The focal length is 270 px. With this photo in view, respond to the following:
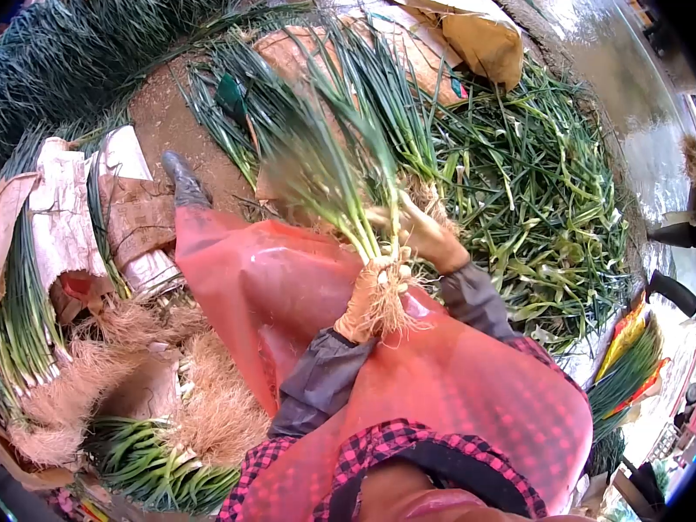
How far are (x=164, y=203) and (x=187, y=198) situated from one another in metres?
0.174

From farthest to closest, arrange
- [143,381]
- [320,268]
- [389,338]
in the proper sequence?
[143,381], [320,268], [389,338]

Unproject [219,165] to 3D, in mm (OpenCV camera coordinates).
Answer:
(-401, -303, 732)

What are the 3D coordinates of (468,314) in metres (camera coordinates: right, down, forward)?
(0.196, 0.085, 0.395)

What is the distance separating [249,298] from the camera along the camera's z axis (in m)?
0.383

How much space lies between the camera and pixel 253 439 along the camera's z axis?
1.232 ft

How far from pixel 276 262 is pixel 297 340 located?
0.145m

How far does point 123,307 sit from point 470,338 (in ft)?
2.046

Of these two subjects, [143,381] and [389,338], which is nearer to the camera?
[389,338]

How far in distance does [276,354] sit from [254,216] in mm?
477

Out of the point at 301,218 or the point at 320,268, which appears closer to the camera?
the point at 320,268

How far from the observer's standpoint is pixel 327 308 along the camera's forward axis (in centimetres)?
40.1

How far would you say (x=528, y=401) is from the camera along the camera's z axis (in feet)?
0.596

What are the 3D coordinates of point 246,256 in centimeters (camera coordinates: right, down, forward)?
(-15.0, -0.6, 37.6)

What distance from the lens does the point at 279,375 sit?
1.362ft

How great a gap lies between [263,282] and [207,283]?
4.29 inches

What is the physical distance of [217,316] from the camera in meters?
0.405

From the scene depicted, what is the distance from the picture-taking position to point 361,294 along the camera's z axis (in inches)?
14.92

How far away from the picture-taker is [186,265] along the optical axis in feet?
1.346

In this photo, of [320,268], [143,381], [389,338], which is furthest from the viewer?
[143,381]

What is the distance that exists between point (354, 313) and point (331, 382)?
104mm

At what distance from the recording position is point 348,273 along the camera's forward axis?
43.9cm

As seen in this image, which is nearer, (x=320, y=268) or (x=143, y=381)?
(x=320, y=268)
